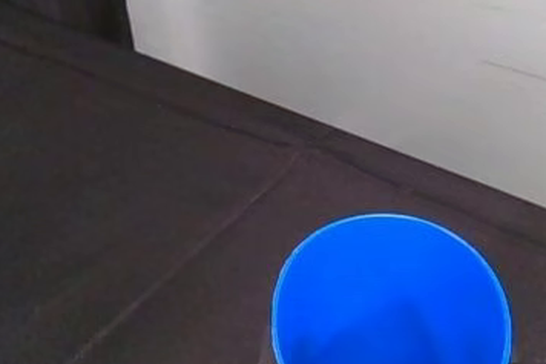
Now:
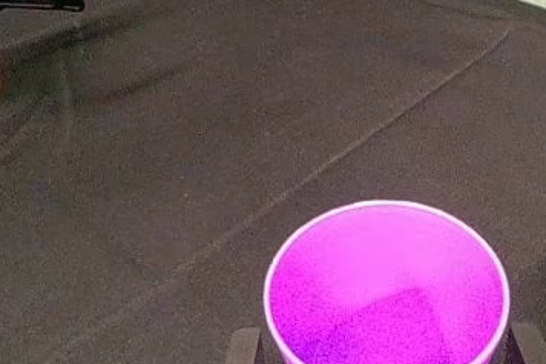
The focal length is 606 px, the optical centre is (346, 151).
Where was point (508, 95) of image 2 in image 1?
[284, 238]
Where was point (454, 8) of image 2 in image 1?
[247, 132]
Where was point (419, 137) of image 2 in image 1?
[192, 296]
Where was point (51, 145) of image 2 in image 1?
out of view
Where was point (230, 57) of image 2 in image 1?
[11, 207]
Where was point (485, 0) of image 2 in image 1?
[277, 121]
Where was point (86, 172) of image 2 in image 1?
out of view
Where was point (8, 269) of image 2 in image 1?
out of view
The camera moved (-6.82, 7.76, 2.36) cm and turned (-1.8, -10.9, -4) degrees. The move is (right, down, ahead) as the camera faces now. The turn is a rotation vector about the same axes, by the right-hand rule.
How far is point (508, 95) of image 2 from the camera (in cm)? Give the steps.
Same point in image 1: (284, 238)
Lens distortion: small
Corrected for the turn = (284, 238) rotated by (1.8, 10.9, 4) degrees = (394, 218)
Parallax in y = 218 - 95 = 123 px
Pixels from centre = 218 - 151 = 67 px
Depth = (focal length · move down - pixels from centre · move ahead) / parallax = (606 · 7.76 - 67 · 2.36) / 123 = (4702.56 - 158.12) / 123 = 4544.44 / 123 = 36.9 cm
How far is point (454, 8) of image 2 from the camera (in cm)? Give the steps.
Same point in image 1: (247, 132)
Lens distortion: small
Corrected for the turn = (247, 132) rotated by (1.8, 10.9, 4) degrees = (365, 110)
Parallax in y = 110 - 8 = 102 px
Pixels from centre = 110 - 151 = -41 px
Depth = (focal length · move down - pixels from centre · move ahead) / parallax = (606 · 7.76 - (-41) · 2.36) / 102 = (4702.56 - (-96.76)) / 102 = 4799.32 / 102 = 47.1 cm
